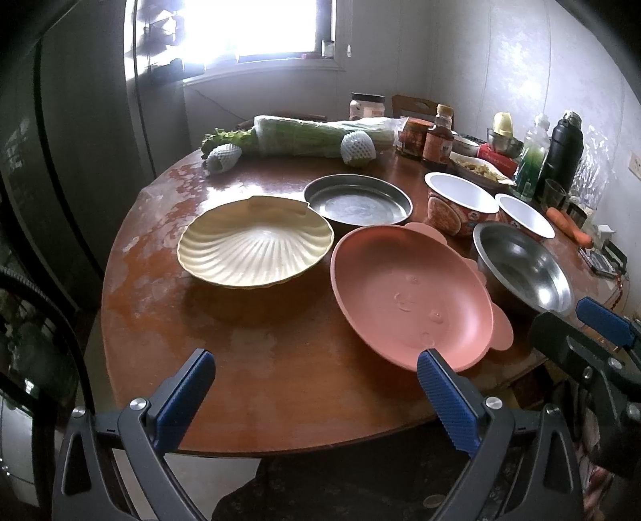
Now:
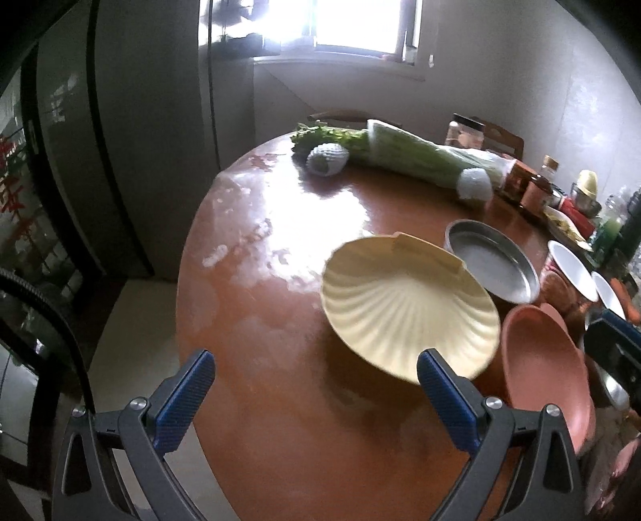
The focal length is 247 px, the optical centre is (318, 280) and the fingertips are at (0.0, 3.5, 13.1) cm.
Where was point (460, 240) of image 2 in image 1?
[331, 192]
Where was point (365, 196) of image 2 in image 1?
[254, 181]
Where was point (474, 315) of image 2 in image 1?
[313, 241]
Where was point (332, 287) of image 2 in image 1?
[192, 242]
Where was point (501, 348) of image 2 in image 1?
[331, 258]
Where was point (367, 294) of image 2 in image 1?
[223, 243]
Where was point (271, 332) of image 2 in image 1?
[156, 280]
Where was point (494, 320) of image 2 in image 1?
[329, 240]
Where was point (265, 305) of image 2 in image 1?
[155, 266]
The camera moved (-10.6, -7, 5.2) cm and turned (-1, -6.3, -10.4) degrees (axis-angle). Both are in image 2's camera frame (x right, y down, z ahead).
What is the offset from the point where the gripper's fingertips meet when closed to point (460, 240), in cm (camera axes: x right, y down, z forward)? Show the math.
Match in image 1: (331, 192)
Lens distortion: too large to triangulate
Estimated depth ≈ 27.0 cm
Right of the camera ≈ 17.9 cm
Down from the camera ≈ -5.0 cm
From the fingertips = (right, down, depth) - fingertips = (17.9, -5.0, 27.0) - (0.0, 3.5, 13.1) = (17.9, -8.5, 13.9) cm
Would closing now pinch that exact spot? no
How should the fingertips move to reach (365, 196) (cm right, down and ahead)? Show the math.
Match in image 1: (254, 181)
Lens distortion: too large to triangulate
Estimated depth ≈ 33.0 cm
Right of the camera ≈ 6.7 cm
Down from the camera ≈ -11.8 cm
From the fingertips = (right, down, depth) - fingertips = (6.7, -11.8, 33.0) - (0.0, 3.5, 13.1) = (6.7, -15.3, 19.9) cm
Would closing now pinch that exact spot? no
